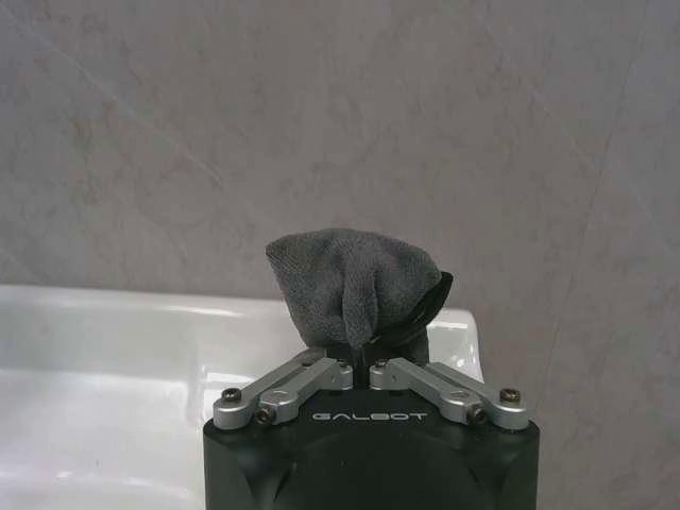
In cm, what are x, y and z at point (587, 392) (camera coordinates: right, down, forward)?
(23.5, 12.7, 38.3)

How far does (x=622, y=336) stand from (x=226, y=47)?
0.396 meters

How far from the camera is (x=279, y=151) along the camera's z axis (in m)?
0.309

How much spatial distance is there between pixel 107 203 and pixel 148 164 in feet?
0.160

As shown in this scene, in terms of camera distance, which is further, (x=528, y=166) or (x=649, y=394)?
(x=649, y=394)

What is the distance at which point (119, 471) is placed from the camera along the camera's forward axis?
27.8 centimetres

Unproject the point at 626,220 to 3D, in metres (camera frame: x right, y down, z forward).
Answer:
(0.228, -0.028, 0.321)

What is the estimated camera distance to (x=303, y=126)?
30.2cm

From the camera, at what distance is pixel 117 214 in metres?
0.331

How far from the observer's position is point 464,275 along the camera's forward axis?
0.344m

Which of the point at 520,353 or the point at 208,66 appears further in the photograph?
the point at 520,353

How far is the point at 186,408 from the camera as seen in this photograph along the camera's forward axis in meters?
0.328

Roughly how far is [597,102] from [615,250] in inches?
4.67

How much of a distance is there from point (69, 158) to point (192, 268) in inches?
4.83

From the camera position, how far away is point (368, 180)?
316mm

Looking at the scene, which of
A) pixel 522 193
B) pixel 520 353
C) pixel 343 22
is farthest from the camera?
pixel 520 353

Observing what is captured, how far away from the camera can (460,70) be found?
284 millimetres
